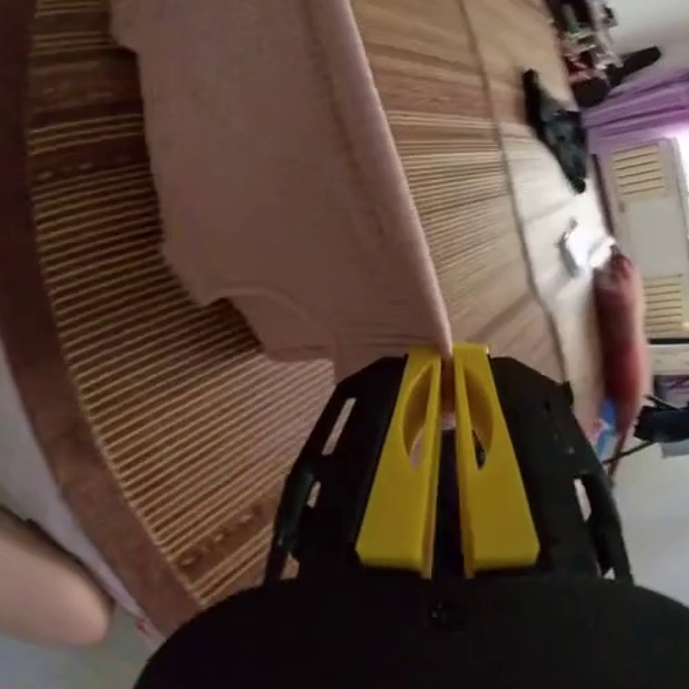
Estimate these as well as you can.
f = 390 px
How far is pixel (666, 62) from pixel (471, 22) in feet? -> Looks like 13.4 feet.
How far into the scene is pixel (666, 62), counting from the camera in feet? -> 8.3 feet, roughly.
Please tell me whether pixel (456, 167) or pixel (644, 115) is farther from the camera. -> That's pixel (644, 115).
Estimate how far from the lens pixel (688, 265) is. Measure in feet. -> 10.9 feet.
